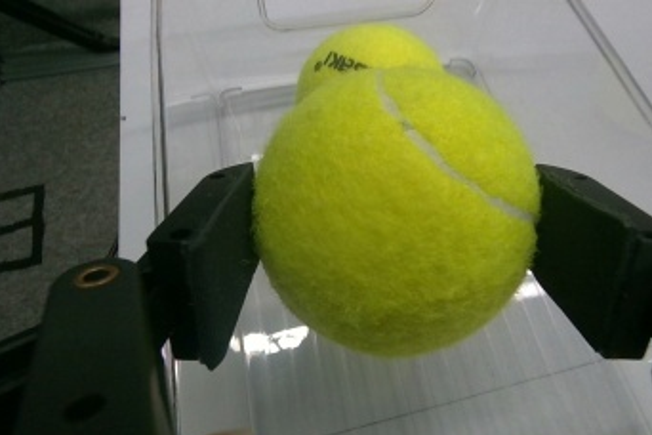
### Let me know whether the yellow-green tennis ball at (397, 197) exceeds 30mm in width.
Yes.

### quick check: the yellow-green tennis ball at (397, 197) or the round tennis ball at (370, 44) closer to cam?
yellow-green tennis ball

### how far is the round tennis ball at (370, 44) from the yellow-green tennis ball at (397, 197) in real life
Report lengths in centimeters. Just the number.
9.7

